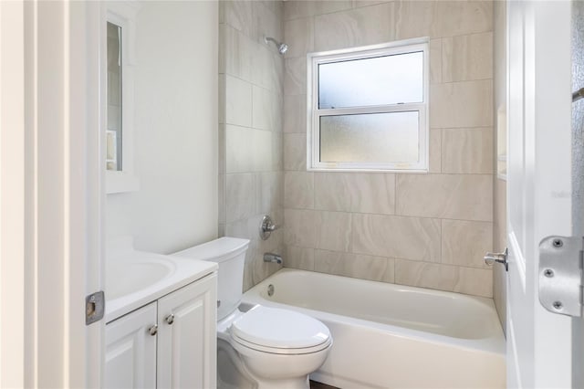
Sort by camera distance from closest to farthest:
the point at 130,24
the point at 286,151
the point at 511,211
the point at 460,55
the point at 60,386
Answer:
the point at 60,386, the point at 511,211, the point at 130,24, the point at 460,55, the point at 286,151

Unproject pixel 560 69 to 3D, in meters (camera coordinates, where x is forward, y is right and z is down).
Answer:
(0.41, 0.32, -0.15)

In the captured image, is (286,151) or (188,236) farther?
(286,151)

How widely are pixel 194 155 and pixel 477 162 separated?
1774 mm

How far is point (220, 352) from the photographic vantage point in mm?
1896

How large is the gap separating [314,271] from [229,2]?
199cm

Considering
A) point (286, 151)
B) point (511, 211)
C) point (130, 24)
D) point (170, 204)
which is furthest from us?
point (286, 151)

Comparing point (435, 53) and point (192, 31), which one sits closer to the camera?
point (192, 31)

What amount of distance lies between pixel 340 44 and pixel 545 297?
8.29 ft

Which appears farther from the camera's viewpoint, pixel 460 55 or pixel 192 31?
pixel 460 55

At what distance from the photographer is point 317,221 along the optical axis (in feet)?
9.09

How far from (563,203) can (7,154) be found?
0.77 metres

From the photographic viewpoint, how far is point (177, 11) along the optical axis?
5.93ft

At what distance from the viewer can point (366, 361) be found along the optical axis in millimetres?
1833

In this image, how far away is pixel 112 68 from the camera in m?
1.48

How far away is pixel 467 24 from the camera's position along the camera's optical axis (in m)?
2.24

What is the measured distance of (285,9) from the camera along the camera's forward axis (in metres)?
2.77

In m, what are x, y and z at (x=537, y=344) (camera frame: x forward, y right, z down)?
(0.45, 0.31, 0.19)

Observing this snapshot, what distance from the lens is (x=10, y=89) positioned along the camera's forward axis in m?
0.53

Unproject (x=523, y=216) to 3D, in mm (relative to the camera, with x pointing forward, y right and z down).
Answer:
(610, 405, 39)

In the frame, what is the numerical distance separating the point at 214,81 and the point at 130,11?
644 mm

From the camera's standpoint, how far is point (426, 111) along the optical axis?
2.44 metres

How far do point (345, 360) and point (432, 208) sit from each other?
1173 mm
